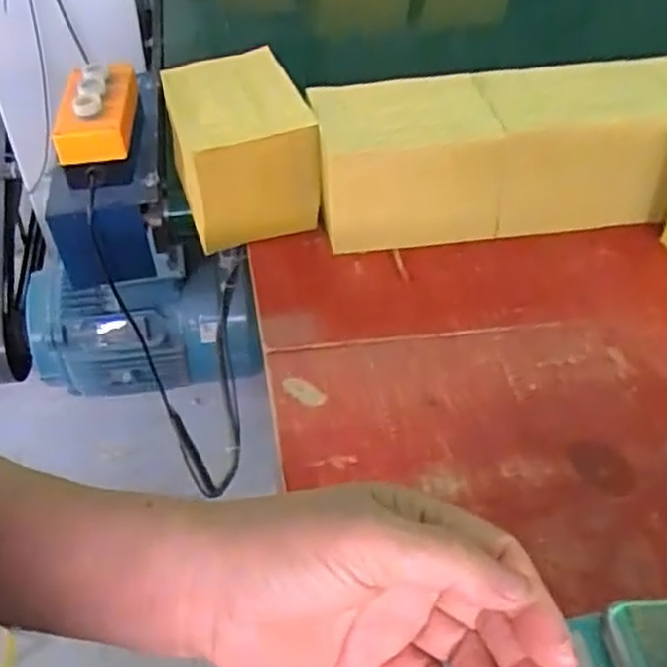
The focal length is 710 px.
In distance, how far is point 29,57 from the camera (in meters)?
1.213

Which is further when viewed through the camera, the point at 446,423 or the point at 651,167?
the point at 651,167

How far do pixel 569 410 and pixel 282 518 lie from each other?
0.380 metres

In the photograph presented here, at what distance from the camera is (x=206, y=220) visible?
2.259 feet

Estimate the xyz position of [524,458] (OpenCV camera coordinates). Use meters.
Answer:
(0.137, 0.092, 0.542)

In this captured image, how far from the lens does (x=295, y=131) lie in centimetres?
65.4

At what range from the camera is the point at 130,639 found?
0.872 feet

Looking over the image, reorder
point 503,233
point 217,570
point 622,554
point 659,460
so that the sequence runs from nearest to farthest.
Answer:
point 217,570 → point 622,554 → point 659,460 → point 503,233

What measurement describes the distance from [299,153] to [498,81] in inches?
8.85

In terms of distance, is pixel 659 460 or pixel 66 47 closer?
pixel 659 460

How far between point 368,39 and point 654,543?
120.2 cm

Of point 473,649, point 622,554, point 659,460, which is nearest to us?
point 473,649

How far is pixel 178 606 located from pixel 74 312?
113.6cm

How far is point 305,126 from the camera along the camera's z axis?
659mm

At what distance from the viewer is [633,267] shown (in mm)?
706

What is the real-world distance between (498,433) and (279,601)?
1.123ft

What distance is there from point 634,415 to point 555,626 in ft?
1.163

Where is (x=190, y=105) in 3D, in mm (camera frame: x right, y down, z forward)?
(-152, -238, 737)

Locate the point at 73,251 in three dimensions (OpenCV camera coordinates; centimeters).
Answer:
(-28.0, -8.8, 74.0)

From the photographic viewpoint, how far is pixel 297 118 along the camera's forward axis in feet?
2.174

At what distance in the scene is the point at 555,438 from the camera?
0.557m

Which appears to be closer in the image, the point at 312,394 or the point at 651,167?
the point at 312,394

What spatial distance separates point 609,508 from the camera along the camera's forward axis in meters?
0.515
